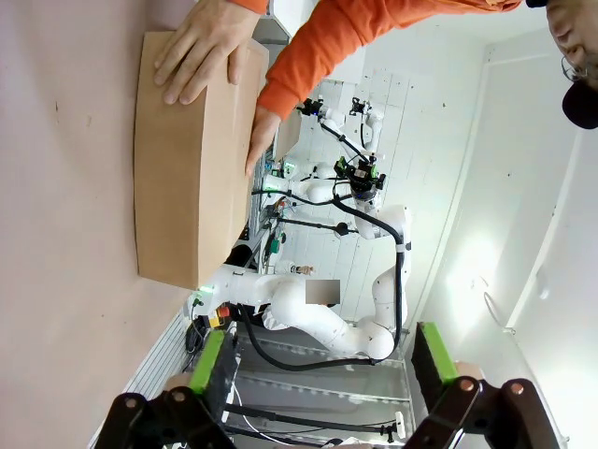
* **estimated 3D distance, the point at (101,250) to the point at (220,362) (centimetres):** 33
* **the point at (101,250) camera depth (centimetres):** 37
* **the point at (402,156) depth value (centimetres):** 315
